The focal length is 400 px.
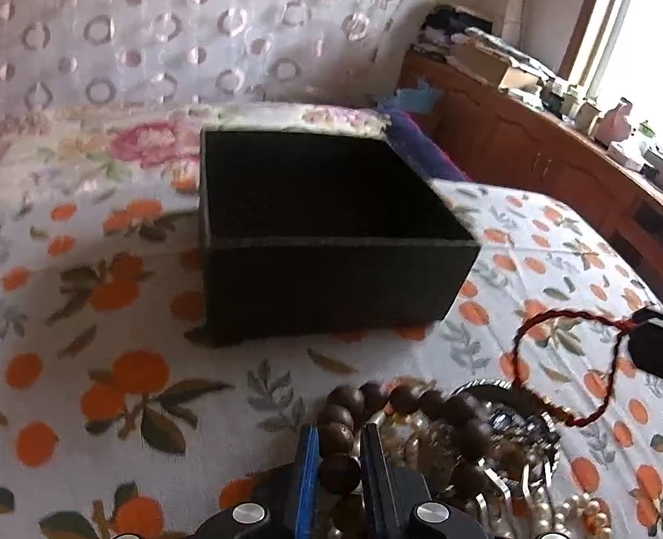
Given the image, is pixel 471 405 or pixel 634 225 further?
pixel 634 225

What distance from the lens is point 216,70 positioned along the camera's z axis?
1.794 meters

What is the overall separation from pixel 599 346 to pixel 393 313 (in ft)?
0.562

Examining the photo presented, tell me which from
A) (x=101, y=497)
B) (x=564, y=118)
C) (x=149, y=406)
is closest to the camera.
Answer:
(x=101, y=497)

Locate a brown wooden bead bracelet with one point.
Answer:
[425, 409]

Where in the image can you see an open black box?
(328, 234)

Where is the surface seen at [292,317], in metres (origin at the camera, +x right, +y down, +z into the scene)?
(-0.018, 0.021, 0.180)

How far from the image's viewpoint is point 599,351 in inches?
9.28

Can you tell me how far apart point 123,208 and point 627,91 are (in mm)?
2102

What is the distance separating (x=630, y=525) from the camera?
0.132 m

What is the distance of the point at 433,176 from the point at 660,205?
76.0cm

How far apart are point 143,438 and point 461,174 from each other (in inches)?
46.17

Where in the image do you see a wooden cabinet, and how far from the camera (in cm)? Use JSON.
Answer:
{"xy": [568, 156], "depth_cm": 125.6}

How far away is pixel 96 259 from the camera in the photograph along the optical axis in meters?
0.209

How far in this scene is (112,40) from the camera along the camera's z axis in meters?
1.462

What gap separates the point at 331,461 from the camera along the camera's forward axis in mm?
121

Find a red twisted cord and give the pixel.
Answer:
(568, 363)

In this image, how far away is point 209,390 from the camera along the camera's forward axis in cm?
16.0

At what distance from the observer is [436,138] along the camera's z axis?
6.299 feet

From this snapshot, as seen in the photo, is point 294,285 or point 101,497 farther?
point 294,285

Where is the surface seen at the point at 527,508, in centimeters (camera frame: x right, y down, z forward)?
(8.0, 9.3, 12.5)
